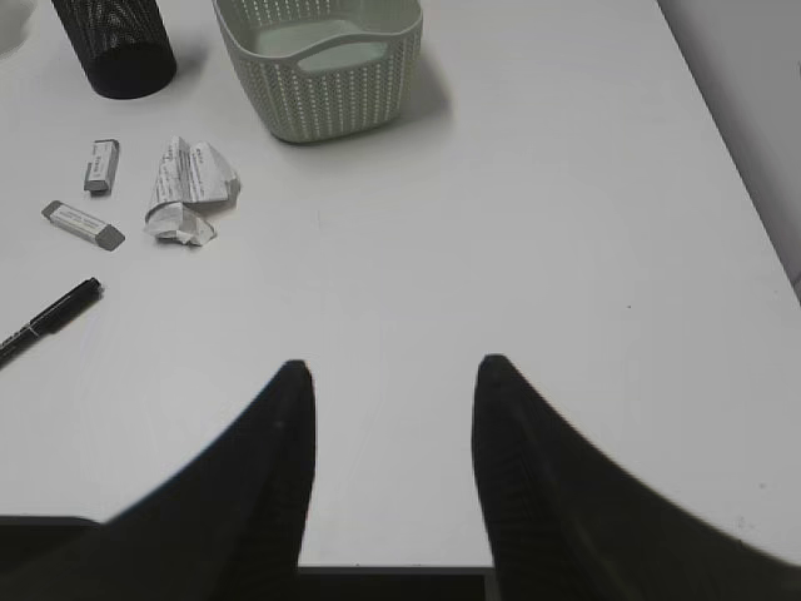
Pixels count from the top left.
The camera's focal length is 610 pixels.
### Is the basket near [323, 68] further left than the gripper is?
Yes

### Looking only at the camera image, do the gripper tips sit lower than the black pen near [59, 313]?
Yes

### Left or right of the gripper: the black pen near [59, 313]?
left

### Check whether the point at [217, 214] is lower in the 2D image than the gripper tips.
No

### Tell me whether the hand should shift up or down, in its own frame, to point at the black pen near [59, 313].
down

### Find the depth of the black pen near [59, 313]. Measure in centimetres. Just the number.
39.6

